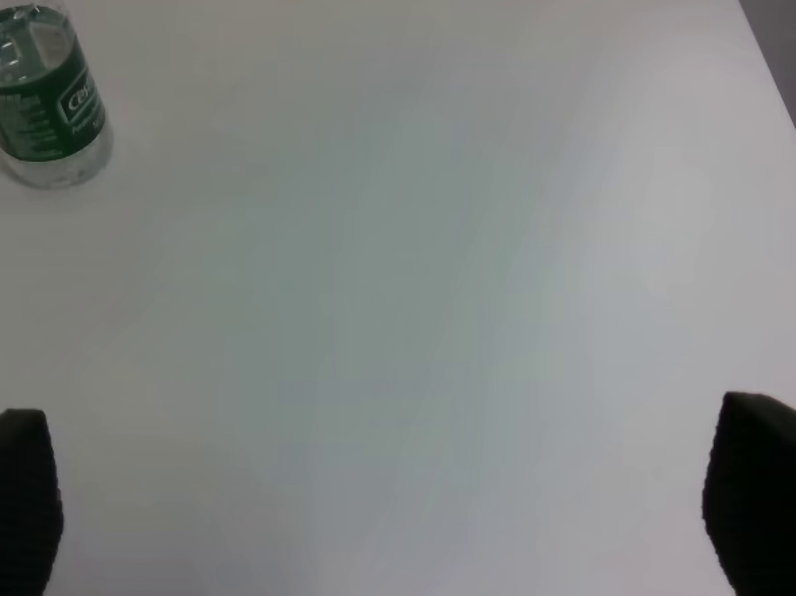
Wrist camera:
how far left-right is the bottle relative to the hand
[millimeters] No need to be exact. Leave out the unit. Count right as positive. -160
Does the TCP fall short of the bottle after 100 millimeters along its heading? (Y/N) Y
